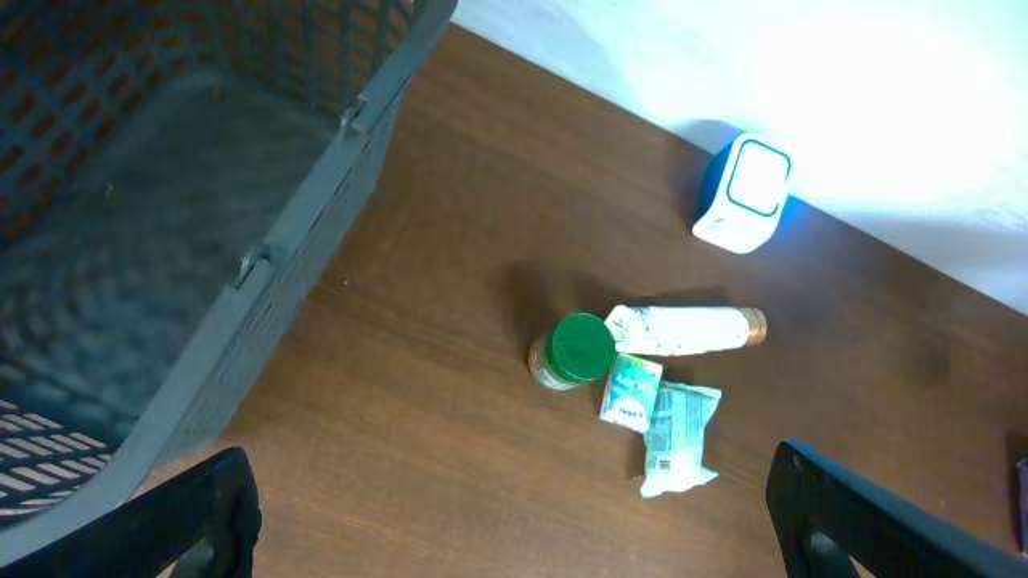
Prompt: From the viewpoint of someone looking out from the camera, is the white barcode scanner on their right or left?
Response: Right.

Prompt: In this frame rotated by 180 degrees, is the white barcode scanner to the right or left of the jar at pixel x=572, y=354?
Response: Left.

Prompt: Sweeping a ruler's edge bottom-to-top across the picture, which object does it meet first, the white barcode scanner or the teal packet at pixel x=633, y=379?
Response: The teal packet.

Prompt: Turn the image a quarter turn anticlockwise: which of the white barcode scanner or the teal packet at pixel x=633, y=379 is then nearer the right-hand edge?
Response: The teal packet.

